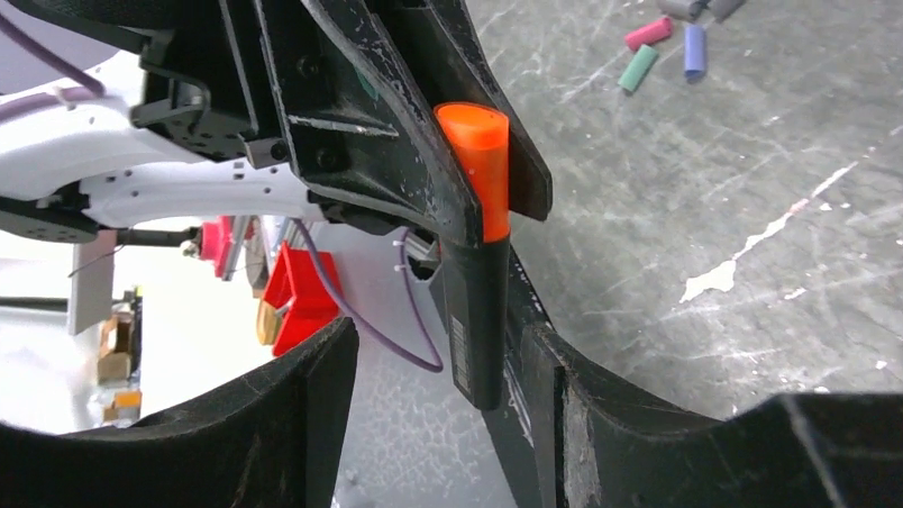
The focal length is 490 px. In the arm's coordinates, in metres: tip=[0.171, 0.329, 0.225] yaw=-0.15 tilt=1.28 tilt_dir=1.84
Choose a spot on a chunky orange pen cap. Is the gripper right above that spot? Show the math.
Chunky orange pen cap: at (475, 124)
Spot straight below the gripper: (476, 330)
Gap right in the picture ≈ 0.035 m
Gap up in the picture ≈ 0.049 m
Picture right, in the arm's axes = (cos(yaw), sin(yaw)) = (cos(-0.15), sin(-0.15)) = (0.989, -0.149)
Picture up, in the arm's axes = (-sin(yaw), cos(yaw)) = (0.149, 0.989)
Move = gap right * picture right + gap up * picture up = 0.035 * (0.989, -0.149) + 0.049 * (0.149, 0.989) = (0.042, 0.043) m
Target = tip + move = (0.171, 0.329) + (0.042, 0.043) = (0.213, 0.372) m
Length of the move = sqrt(0.042^2 + 0.043^2) = 0.060 m
Lined up (within 0.02 m)? 0.060 >= 0.02, so no
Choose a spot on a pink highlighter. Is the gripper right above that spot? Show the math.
Pink highlighter: at (654, 33)
Spot straight below the gripper: (476, 330)
Gap right in the picture ≈ -0.038 m (measured in the arm's xy plane; from this camera angle, the point appears right of the landing spot)
Gap up in the picture ≈ 0.214 m
Picture right, in the arm's axes = (cos(yaw), sin(yaw)) = (cos(-0.15), sin(-0.15)) = (0.989, -0.149)
Picture up, in the arm's axes = (-sin(yaw), cos(yaw)) = (0.149, 0.989)
Move = gap right * picture right + gap up * picture up = -0.038 * (0.989, -0.149) + 0.214 * (0.149, 0.989) = (-0.006, 0.217) m
Target = tip + move = (0.171, 0.329) + (-0.006, 0.217) = (0.165, 0.546) m
Length of the move = sqrt((-0.006)^2 + 0.217^2) = 0.217 m
Lined up (within 0.02 m)? 0.217 >= 0.02, so no
